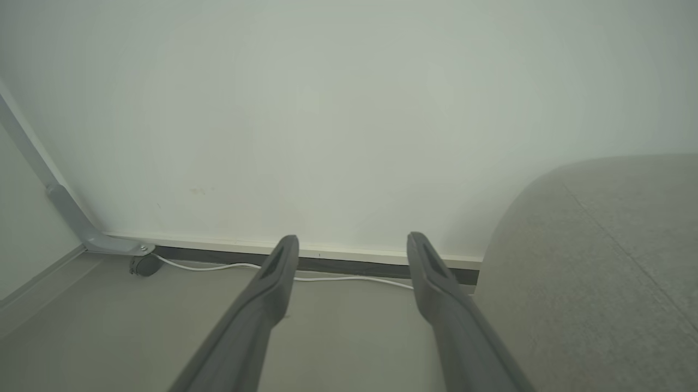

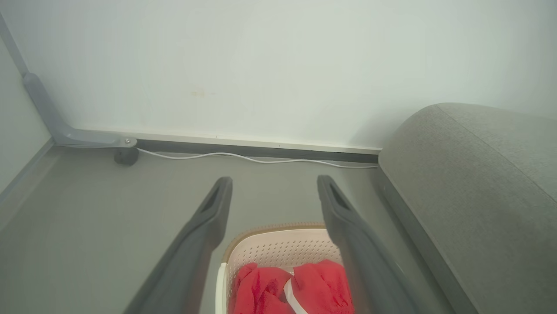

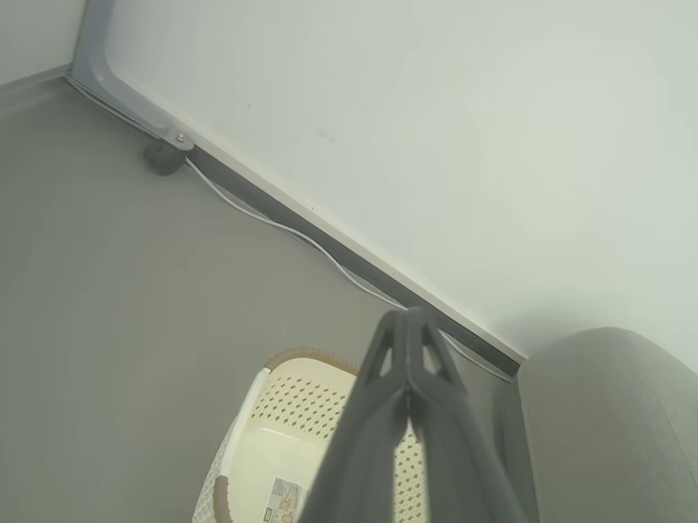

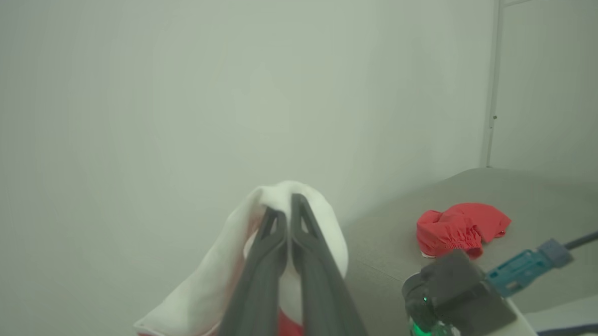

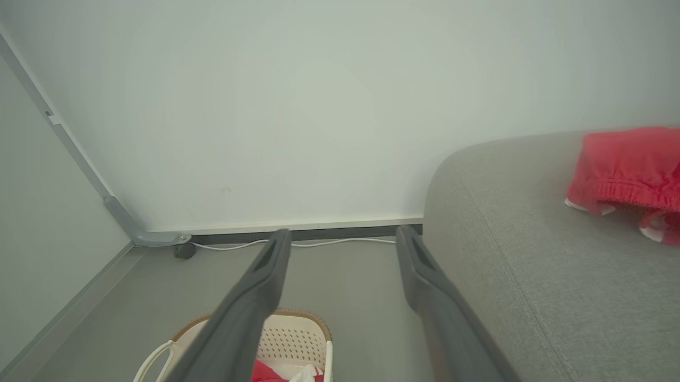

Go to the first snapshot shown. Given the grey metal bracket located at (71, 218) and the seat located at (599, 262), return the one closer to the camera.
The seat
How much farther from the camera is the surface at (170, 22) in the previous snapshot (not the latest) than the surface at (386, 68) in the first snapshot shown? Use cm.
12.0 cm
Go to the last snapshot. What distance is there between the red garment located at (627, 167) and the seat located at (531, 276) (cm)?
11.9 cm
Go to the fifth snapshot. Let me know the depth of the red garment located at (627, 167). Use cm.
20.4 cm
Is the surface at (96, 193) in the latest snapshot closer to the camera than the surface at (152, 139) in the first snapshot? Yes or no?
No
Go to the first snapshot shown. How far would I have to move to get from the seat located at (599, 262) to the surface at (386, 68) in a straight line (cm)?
34.3 cm
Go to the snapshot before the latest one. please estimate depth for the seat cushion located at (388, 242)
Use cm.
63.4 cm
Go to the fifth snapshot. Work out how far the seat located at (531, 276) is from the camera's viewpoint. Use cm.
24.3 cm
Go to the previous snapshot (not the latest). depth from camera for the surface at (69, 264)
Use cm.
45.0 cm
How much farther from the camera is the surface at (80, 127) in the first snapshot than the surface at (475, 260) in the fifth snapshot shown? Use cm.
24.2 cm
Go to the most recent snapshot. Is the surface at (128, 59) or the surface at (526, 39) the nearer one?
The surface at (526, 39)
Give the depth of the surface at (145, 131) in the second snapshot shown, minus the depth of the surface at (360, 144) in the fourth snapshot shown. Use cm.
-23.8 cm
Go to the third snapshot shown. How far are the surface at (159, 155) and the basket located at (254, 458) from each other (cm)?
52.4 cm
